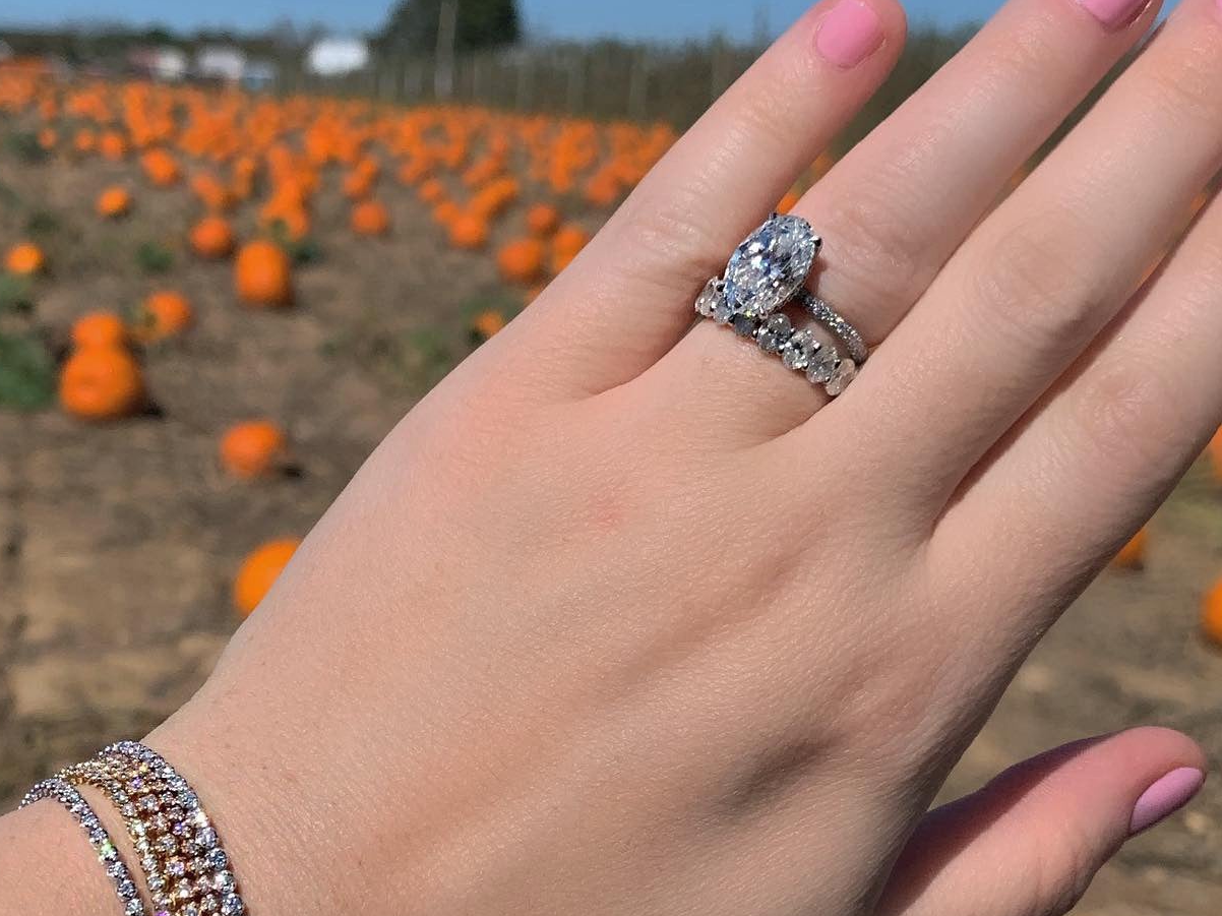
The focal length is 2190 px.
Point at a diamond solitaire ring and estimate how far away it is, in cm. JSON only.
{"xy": [777, 289], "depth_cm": 22.9}
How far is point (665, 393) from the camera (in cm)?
23.2
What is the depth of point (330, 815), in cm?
22.1
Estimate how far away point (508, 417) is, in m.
0.24
